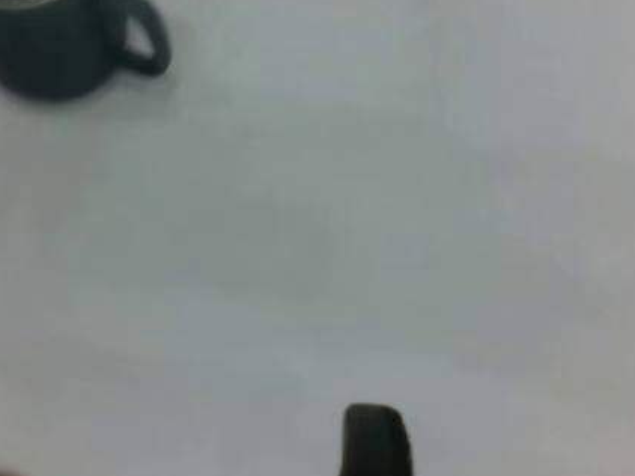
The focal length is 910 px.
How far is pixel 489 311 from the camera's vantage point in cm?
51.5

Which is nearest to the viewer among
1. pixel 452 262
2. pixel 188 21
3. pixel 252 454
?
pixel 252 454

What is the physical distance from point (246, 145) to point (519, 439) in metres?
0.227

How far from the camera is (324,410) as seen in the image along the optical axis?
18.92 inches

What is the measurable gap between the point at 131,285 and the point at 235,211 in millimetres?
74

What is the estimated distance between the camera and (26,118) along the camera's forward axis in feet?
1.796

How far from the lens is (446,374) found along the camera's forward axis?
496 millimetres

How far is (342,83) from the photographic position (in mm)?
579

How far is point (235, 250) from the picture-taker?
518mm

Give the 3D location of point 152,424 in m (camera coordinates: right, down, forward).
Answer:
(-0.085, 0.096, 0.469)

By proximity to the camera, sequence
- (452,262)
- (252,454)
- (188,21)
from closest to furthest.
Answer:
(252,454) → (452,262) → (188,21)

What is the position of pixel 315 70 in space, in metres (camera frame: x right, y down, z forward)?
(-0.001, -0.107, 0.582)

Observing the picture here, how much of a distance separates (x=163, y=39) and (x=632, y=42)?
0.304 metres

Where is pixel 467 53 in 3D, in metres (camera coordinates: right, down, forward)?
(0.096, -0.119, 0.598)

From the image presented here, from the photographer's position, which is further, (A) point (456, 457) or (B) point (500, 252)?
(B) point (500, 252)

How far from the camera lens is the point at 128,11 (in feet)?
1.725

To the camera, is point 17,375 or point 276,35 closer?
point 17,375

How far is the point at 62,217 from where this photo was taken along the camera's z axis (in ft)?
1.702

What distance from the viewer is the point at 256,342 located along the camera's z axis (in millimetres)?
494

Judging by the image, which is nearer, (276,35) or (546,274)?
(546,274)

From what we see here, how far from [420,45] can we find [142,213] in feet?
0.701

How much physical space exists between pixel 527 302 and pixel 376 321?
85mm

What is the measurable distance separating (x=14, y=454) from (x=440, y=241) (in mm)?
258
